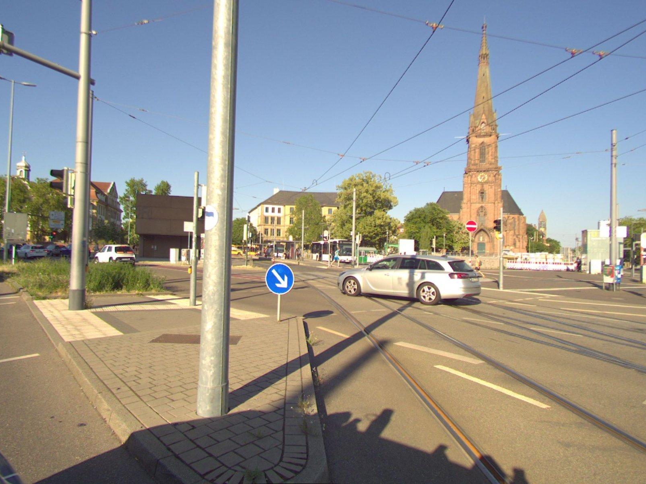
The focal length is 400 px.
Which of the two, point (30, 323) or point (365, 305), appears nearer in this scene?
point (30, 323)

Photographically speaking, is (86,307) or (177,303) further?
(177,303)

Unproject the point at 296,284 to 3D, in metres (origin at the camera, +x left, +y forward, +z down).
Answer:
(1.27, 18.81, 1.94)

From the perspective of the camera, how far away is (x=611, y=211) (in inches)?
820

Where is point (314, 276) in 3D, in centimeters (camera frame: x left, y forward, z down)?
(55, 2593, 219)

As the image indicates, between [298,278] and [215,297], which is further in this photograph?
[298,278]

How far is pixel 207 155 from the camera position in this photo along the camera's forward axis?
3.28 metres

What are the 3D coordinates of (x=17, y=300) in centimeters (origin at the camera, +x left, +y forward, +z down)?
(829, 1040, 153)

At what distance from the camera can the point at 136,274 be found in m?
14.2

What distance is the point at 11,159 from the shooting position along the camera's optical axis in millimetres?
25563

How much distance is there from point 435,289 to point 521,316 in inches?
91.1

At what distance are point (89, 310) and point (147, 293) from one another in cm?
402

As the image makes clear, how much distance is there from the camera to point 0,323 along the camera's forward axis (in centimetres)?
725

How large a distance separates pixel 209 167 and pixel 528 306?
12195mm

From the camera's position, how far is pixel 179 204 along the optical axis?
4833cm

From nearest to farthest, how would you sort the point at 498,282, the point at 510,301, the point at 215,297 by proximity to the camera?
1. the point at 498,282
2. the point at 215,297
3. the point at 510,301

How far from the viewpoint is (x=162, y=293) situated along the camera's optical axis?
13093 millimetres

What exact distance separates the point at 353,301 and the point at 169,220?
4072 centimetres

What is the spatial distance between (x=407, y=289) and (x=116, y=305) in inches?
323

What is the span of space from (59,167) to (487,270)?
441 inches

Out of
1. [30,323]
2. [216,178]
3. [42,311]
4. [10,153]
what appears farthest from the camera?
[10,153]

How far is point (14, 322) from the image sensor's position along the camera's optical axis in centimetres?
742

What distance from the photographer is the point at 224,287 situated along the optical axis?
16.4 meters
